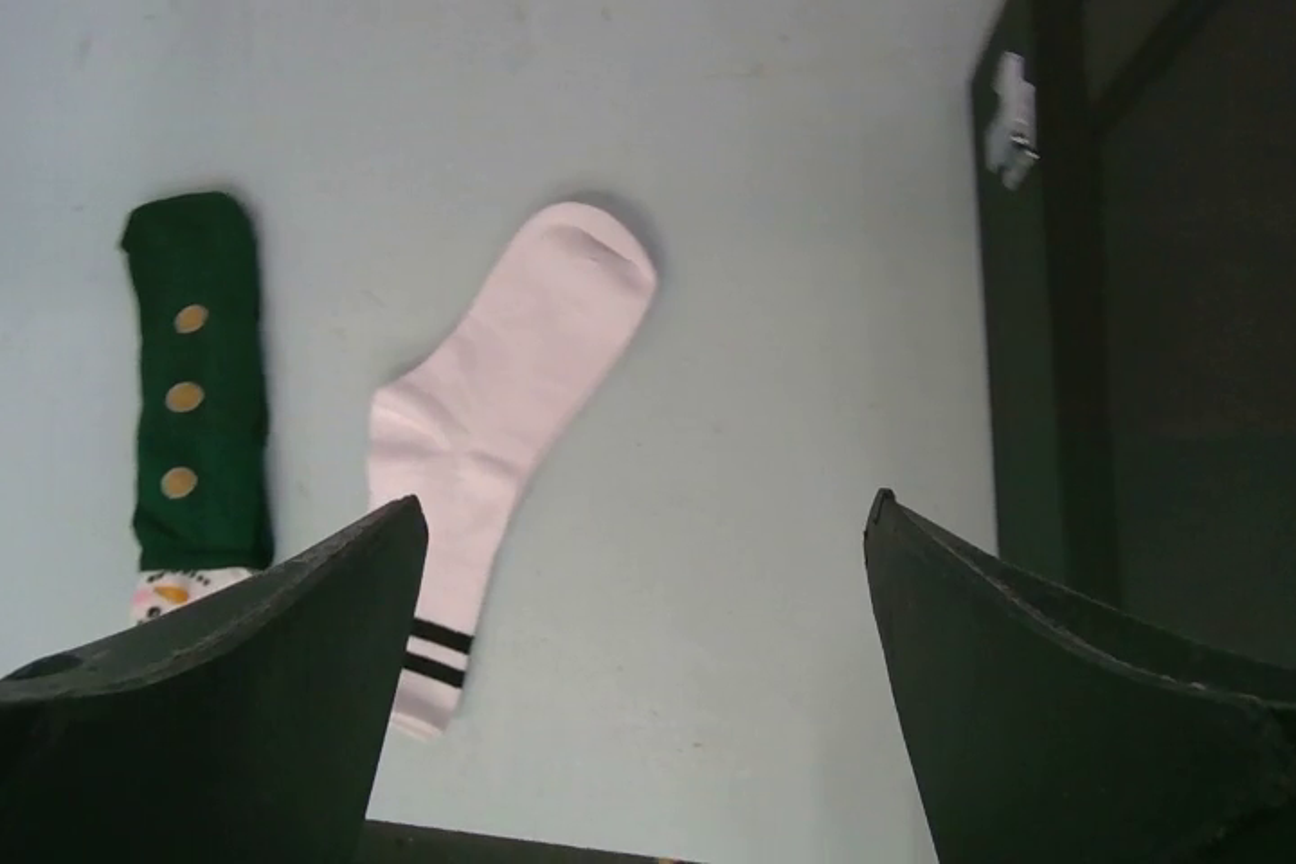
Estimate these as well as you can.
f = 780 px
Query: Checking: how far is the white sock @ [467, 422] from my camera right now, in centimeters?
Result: 39.9 cm
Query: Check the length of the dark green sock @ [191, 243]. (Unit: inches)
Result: 8.3 in
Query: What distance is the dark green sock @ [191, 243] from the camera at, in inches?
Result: 17.2 in
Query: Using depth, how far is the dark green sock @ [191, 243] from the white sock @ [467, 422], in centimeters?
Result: 19.8 cm
